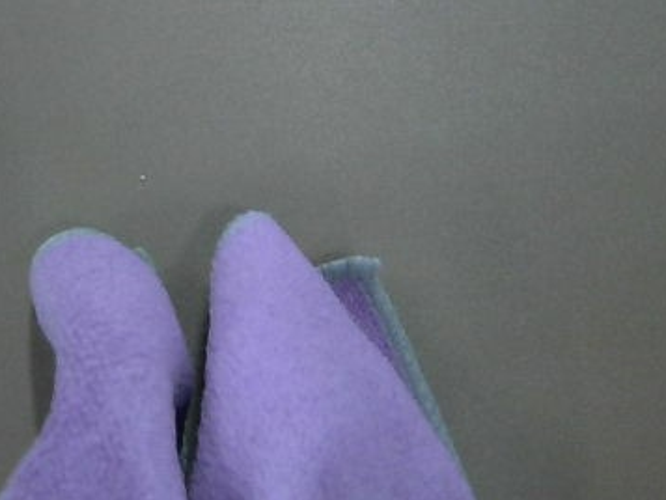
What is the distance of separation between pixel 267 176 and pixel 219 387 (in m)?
0.080

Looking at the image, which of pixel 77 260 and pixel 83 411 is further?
pixel 77 260

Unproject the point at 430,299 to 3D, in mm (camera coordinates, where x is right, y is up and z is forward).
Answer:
(26, -13, 245)

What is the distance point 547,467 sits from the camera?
0.785 ft

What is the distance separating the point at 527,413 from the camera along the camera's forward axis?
0.793 feet

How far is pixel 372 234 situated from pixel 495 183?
3.9 cm

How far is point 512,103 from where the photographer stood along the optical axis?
0.260m

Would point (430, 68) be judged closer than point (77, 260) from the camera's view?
No

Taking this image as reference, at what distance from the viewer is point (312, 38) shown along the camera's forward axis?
258 mm

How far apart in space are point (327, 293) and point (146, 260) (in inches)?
2.08

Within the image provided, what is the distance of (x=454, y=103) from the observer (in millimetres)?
258

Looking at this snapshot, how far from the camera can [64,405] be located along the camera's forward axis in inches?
6.85

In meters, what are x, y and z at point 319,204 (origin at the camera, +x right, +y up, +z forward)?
(-0.004, 0.013, 0.248)

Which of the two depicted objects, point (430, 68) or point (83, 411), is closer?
point (83, 411)

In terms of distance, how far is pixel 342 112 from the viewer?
25.4cm

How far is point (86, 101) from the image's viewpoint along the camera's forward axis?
0.248 metres

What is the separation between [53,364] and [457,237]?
118mm

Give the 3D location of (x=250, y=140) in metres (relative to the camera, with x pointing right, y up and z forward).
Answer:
(-0.024, 0.032, 0.250)

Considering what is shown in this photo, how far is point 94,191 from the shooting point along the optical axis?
0.796 ft

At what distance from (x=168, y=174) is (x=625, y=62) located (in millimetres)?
140

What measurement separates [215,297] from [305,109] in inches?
2.84

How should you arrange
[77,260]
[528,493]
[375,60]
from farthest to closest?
[375,60] > [528,493] > [77,260]

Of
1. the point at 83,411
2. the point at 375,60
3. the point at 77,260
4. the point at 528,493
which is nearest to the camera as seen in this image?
the point at 83,411
